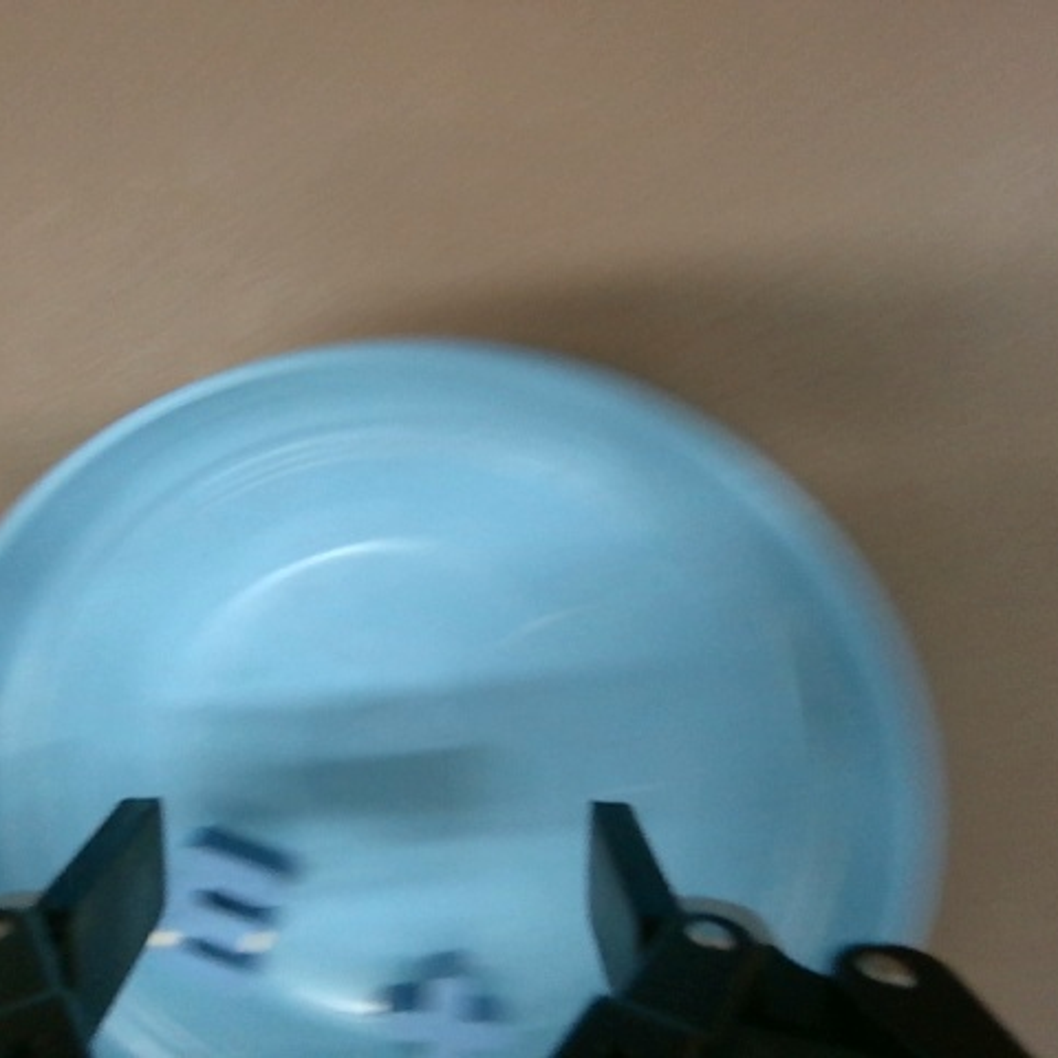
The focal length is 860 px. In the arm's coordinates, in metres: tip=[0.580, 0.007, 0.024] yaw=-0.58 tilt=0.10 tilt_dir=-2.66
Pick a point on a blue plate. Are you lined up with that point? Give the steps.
Blue plate: pixel (373, 605)
Spot straight below the gripper: (385, 803)
Offset right in the picture ≈ -0.001 m
Offset up in the picture ≈ 0.046 m
Picture right, in the arm's axes = (cos(yaw), sin(yaw)) = (cos(-0.58), sin(-0.58)) = (0.836, -0.548)
Picture up, in the arm's axes = (-sin(yaw), cos(yaw)) = (0.548, 0.836)
Move = offset right × picture right + offset up × picture up = -0.001 × (0.836, -0.548) + 0.046 × (0.548, 0.836) = (0.024, 0.039) m
New position = tip + move = (0.580, 0.007) + (0.024, 0.039) = (0.604, 0.046) m
Length of the move = √(0.024² + 0.039²) = 0.046 m
Lined up (within 0.02 m)? 0.046 ≥ 0.02, so no
